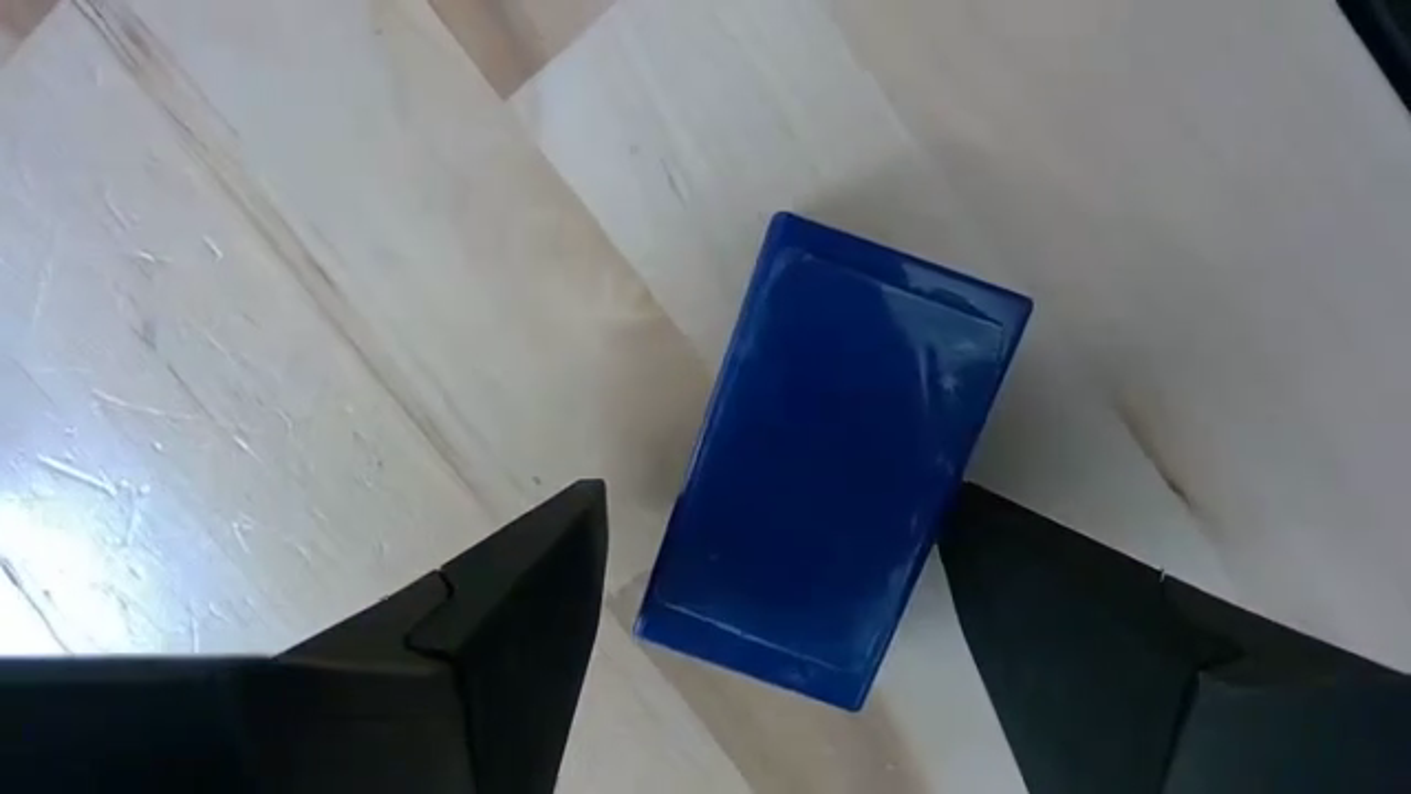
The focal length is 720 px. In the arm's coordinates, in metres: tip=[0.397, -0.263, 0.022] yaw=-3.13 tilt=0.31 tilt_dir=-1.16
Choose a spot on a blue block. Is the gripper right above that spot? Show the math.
Blue block: pixel (841, 459)
Spot straight below the gripper: (776, 527)
Gap right in the image ≈ 0.008 m
Gap up in the image ≈ 0.013 m
Image right, in the arm's axes = (cos(yaw), sin(yaw)) = (cos(-3.13), sin(-3.13)) = (-1.000, -0.012)
Image up, in the arm's axes = (-sin(yaw), cos(yaw)) = (0.012, -1.000)
Move = gap right × image right + gap up × image up = 0.008 × (-1.000, -0.012) + 0.013 × (0.012, -1.000) = (-0.008, -0.013) m
Target = tip + move = (0.397, -0.263) + (-0.008, -0.013) = (0.389, -0.276) m
Length of the move = √((-0.008)² + (-0.013)²) = 0.015 m
Lined up (within 0.02 m)? 0.015 < 0.02, so yes
